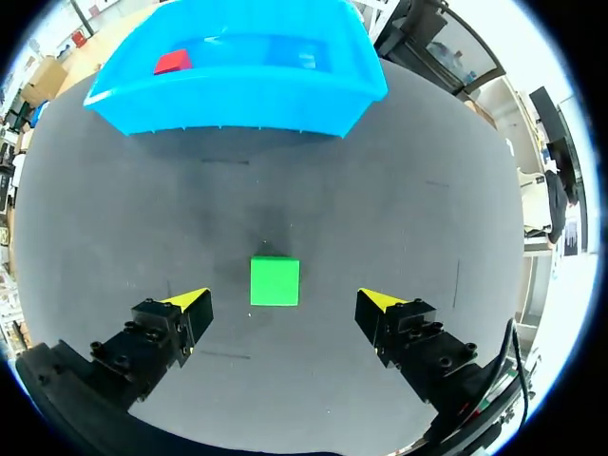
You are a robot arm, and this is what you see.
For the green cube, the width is 1.1 inches.
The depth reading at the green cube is 4.5 inches.
